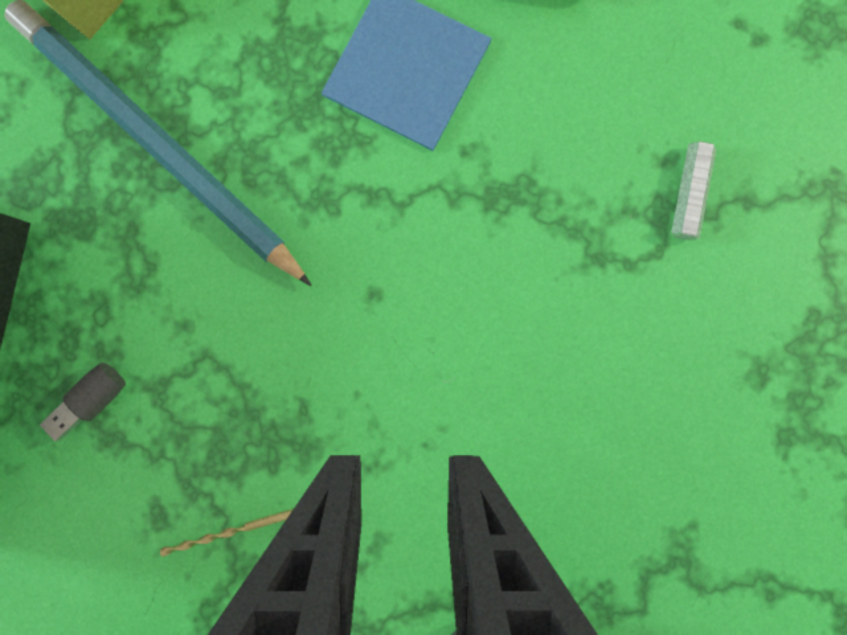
1. How far to the side of the end effector does the drill bit near column 228, row 532 lie? Use a full sentence.
Measured sideways from the fingers, the position of the drill bit near column 228, row 532 is 63 mm left.
2. How far the fingers are from the pencil near column 152, row 138? Use a full sentence.
The gap from the gripper tips to the pencil near column 152, row 138 is around 189 mm.
3. Say whether I should move up or down, in my camera's view, to point at the tile near column 406, row 69. Use a full sentence.
To face the tile near column 406, row 69 head-on, the arm should shift in its camera frame up.
4. Say whether the arm needs to shift left or right to align with the point at column 475, row 205. Use a full sentence.
With the gripper as reference, the point at column 475, row 205 sits to the right.
5. How far forward until the jaws are level with the driver bit near column 694, row 191? Use a full sentence.
Counting only the direction the gripper points, the driver bit near column 694, row 191 is ahead of the jaw tips by 143 mm.
6. You're looking through the wrist camera. How would you move to aim straight at the driver bit near column 694, row 191? Use a full sentence.
Before approaching the driver bit near column 694, row 191, the arm must first move 99 mm right and 27 mm up.
